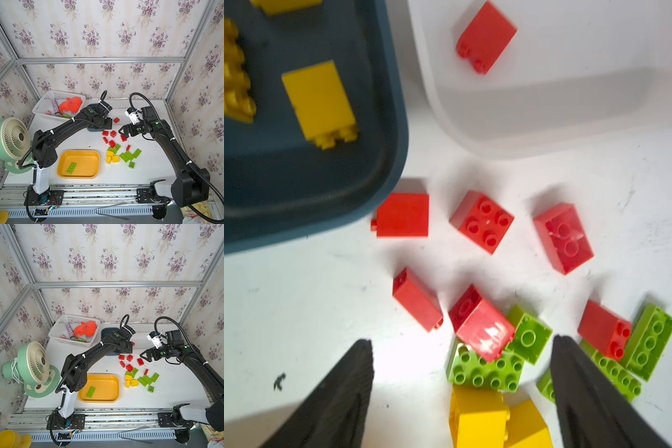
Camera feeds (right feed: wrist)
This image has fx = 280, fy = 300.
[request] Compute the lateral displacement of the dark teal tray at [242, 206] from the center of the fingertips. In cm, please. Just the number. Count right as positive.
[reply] -15.7
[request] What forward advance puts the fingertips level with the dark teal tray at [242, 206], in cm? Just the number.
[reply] 11.0
